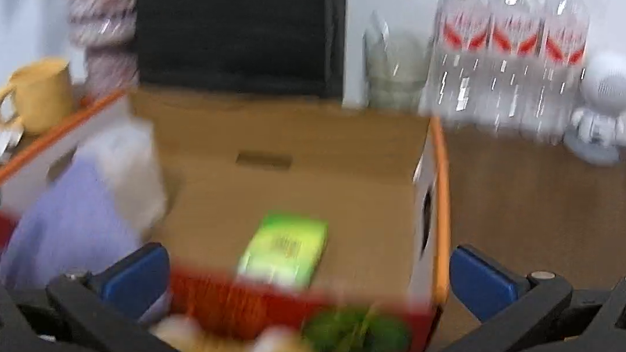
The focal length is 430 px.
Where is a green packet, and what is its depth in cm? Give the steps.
Position in the image: (284, 247)
Opposite edges: (249, 241), (320, 259)
Size in the image = sqrt((320 - 249)^2 + (259 - 241)^2) = 73 px
Physical size ≈ 5.2 cm
Distance from the camera = focal length * physical size / size in the image = 430 * 5.2 / 73 = 30.6 cm
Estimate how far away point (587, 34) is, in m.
0.475
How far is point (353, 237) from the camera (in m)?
0.351
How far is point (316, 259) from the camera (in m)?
0.296
